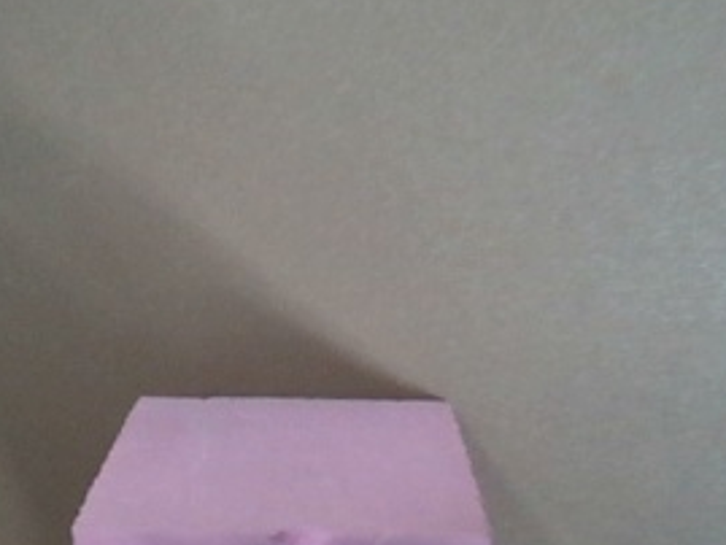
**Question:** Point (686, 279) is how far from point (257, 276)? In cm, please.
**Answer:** 8.1

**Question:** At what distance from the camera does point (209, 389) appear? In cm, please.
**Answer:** 20.4

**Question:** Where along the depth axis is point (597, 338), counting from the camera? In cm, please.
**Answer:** 20.5

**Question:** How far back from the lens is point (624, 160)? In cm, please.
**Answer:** 19.9

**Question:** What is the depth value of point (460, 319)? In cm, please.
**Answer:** 20.3

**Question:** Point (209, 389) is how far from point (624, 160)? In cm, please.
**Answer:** 8.9

